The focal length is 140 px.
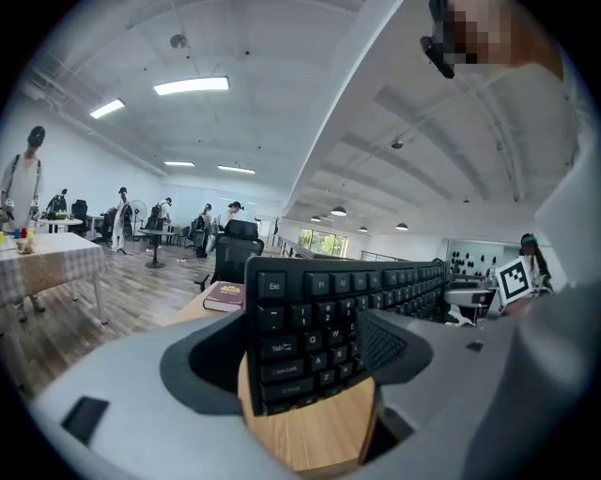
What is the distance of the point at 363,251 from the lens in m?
7.240

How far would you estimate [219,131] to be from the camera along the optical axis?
298.5 centimetres

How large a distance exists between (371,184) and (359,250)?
12.584 feet

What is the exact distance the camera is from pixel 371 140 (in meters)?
2.687

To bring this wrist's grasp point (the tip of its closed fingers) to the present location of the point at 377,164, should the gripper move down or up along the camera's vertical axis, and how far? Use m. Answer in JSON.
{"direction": "up", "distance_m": 2.263}

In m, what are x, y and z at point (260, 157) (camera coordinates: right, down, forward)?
(-1.397, -2.861, 4.289)

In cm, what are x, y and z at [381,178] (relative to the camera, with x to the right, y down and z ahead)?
(270.2, -210.2, 415.8)

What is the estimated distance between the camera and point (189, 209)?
4.347 meters

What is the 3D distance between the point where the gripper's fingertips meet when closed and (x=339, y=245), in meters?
7.472

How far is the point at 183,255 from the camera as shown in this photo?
11.200 feet

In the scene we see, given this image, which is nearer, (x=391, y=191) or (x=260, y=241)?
(x=260, y=241)

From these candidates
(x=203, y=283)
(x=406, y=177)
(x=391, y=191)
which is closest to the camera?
(x=203, y=283)

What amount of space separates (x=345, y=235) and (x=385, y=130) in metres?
5.444

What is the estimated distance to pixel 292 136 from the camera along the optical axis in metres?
3.139

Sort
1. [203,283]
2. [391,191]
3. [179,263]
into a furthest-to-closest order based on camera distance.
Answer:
[391,191] > [179,263] > [203,283]

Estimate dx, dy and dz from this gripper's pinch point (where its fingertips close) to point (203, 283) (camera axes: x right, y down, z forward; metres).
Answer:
(-0.774, 0.283, 0.834)

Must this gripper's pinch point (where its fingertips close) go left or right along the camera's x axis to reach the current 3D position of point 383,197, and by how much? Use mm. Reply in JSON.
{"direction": "right", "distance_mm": 3414}

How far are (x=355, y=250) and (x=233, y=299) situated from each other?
24.538 ft

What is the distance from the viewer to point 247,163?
474.8 centimetres

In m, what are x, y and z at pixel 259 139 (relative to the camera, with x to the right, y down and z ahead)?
(-1.172, -2.845, 3.353)

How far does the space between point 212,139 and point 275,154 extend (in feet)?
6.651

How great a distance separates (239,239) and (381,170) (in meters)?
4.398

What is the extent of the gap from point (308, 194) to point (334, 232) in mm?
2396

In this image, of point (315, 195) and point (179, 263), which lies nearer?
point (179, 263)

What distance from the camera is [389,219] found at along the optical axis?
6.281 meters

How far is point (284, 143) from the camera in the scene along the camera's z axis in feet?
11.475

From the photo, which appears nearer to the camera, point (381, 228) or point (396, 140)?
point (396, 140)
